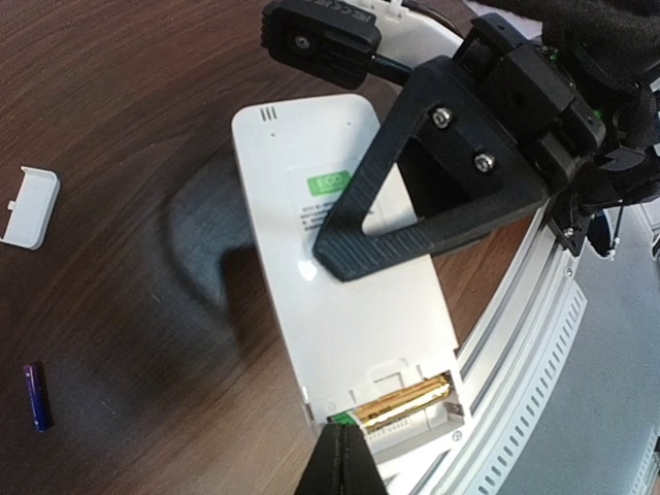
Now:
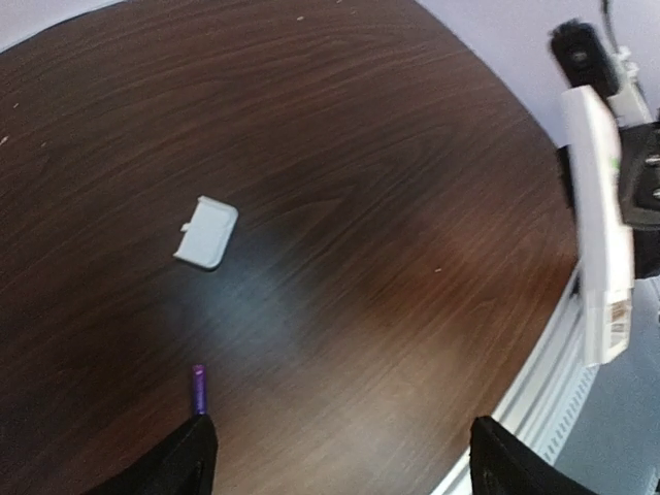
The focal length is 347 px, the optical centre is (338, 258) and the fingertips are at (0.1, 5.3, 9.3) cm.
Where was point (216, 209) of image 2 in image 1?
[40, 180]
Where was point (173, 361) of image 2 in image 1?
[6, 367]
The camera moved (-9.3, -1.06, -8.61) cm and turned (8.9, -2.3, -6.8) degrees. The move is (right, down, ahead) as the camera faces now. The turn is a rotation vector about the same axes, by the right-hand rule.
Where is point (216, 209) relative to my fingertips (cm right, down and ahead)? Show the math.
Same point in image 1: (40, 180)
Lens distortion: too large to triangulate
Estimated depth ≈ 28.0 cm
Right of the camera ≈ -10.4 cm
Down from the camera ≈ -4.1 cm
Offset = (right, down, depth) - fingertips = (-10.4, -4.1, 28.0) - (0.1, 5.3, 9.3) = (-10.5, -9.4, 18.7) cm
Would closing now pinch that exact spot? no
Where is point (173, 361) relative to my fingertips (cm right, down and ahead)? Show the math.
Same point in image 1: (6, 367)
Lens distortion: too large to triangulate
Estimated depth ≈ 23.5 cm
Right of the camera ≈ -12.5 cm
Down from the camera ≈ 7.8 cm
Offset = (right, down, depth) - fingertips = (-12.5, 7.8, 23.5) - (0.1, 5.3, 9.3) = (-12.6, 2.5, 14.2) cm
Would closing now pinch that exact spot? no
